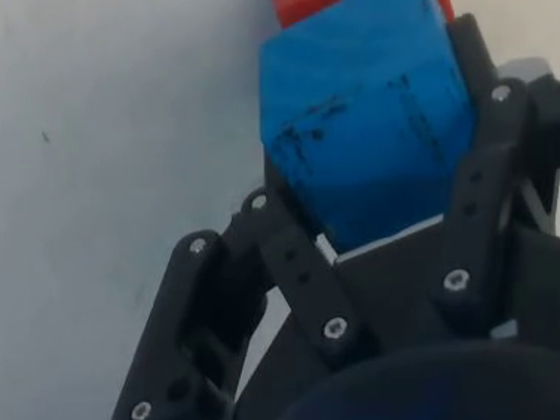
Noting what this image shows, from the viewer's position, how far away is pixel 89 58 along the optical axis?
0.33 metres

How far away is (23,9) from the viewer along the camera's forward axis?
32.0 cm

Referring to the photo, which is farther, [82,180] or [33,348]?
[33,348]

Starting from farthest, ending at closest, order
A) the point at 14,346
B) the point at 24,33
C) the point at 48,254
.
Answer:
the point at 14,346 → the point at 48,254 → the point at 24,33

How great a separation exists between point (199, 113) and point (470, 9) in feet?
0.35

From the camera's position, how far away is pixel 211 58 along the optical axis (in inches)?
13.10

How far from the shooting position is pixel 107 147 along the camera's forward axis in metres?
0.35

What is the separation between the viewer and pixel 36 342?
0.41 metres

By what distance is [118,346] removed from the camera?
1.343 ft

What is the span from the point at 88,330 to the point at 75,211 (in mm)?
64

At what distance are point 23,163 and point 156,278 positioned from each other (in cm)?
7.5

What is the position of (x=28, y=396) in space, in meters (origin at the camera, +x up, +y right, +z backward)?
(-0.088, -0.118, -0.424)

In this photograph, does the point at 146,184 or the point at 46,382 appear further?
the point at 46,382

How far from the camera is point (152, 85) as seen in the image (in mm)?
338

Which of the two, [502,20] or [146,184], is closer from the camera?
[502,20]

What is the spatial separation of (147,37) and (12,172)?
8.0cm

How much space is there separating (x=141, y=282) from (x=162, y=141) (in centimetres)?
7.1

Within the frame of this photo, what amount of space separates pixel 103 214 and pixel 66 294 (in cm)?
4.6

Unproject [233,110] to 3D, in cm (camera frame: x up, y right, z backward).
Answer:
(3.8, -1.8, -34.5)

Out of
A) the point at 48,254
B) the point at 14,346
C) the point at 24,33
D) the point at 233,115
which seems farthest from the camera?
the point at 14,346

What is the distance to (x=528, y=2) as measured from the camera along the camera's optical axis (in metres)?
0.33

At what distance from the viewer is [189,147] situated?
35.3 centimetres

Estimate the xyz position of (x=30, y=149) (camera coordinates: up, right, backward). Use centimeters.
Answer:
(2.4, -9.7, -35.1)
